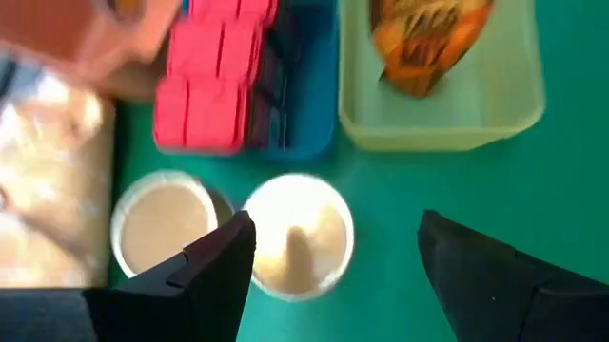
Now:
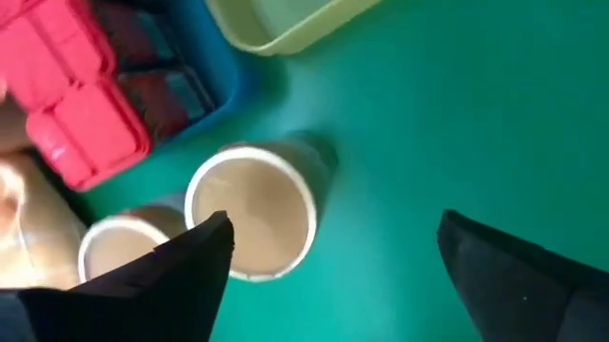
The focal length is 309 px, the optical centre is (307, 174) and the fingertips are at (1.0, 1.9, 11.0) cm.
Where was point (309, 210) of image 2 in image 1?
[347, 248]
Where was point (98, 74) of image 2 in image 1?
[241, 77]
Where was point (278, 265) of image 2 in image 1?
[297, 288]
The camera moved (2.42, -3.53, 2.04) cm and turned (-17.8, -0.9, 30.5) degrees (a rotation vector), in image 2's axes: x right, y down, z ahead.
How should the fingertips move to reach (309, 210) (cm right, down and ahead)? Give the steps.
In image 1: (347, 248)
Lens distortion: small
Without the rotation = (347, 248) rotated by (17.8, 0.9, -30.5) degrees = (358, 124)
Parallax in y = 124 - 210 = -86 px
Pixels from centre = 124 - 174 = -50 px
Depth = (focal length * move down - pixels from centre * move ahead) / parallax = (309 * (-3.53) - (-50) * 2.04) / (-86) = (-1090.77 - (-102)) / (-86) = -988.77 / (-86) = 11.5 cm
Right of the camera = (x - centre x) * depth / focal length = (309 - 307) * 11.5 / 309 = 0.1 cm
Down from the camera = (y - centre y) * depth / focal length = (210 - 174) * 11.5 / 309 = 1.3 cm
Offset = (right, down, depth) - fingertips = (0.1, 1.3, 11.5) - (1.0, 1.9, 11.0) = (-0.9, -0.6, 0.5) cm
Is that point where the fingertips would close? maybe
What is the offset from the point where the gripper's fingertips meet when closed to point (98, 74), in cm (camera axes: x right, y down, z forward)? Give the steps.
In image 1: (241, 77)
Lens distortion: small
Without the rotation = (241, 77) rotated by (17.8, 0.9, -30.5) degrees = (165, 18)
Parallax in x = 165 - 98 = 67 px
Pixels from centre = 165 - 307 = -142 px
Depth = (focal length * move right - pixels from centre * move ahead) / parallax = (309 * 2.42 - (-142) * 2.04) / 67 = (747.78 - (-289.68)) / 67 = 1037.46 / 67 = 15.5 cm
Right of the camera = (x - centre x) * depth / focal length = (98 - 307) * 15.5 / 309 = -10.5 cm
Down from the camera = (y - centre y) * depth / focal length = (74 - 174) * 15.5 / 309 = -5.0 cm
Offset = (right, down, depth) - fingertips = (-10.5, -5.0, 15.5) - (1.0, 1.9, 11.0) = (-11.5, -6.9, 4.5) cm
Is that point where the fingertips would close? no
